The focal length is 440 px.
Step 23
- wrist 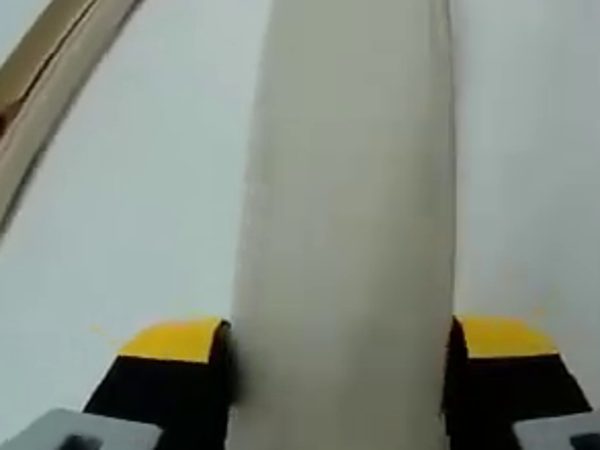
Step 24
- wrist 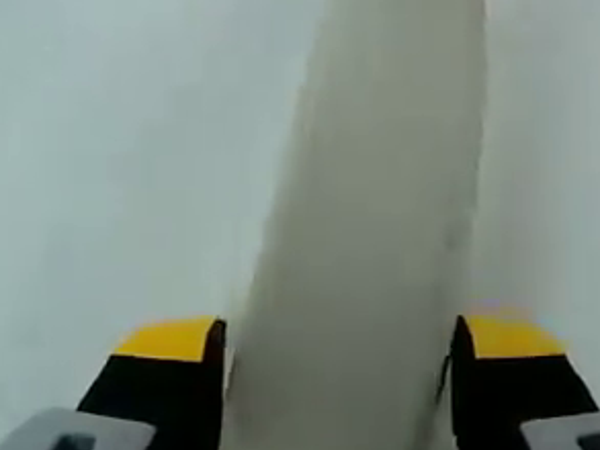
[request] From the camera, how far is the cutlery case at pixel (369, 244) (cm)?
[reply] Maybe 10.9 cm.
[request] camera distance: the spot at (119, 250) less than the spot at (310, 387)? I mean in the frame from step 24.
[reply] no
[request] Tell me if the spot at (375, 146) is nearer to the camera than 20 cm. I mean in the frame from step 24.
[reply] yes
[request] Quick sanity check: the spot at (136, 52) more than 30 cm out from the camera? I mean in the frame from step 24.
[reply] no
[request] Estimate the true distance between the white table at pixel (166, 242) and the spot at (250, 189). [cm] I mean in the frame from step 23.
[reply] That's roughly 6.3 cm.
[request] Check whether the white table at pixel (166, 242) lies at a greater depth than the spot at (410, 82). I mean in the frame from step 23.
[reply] yes
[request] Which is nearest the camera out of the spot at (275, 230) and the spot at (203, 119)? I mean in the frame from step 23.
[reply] The spot at (275, 230), I think.
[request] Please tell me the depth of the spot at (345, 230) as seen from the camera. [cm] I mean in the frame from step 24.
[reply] 11.0 cm or so.
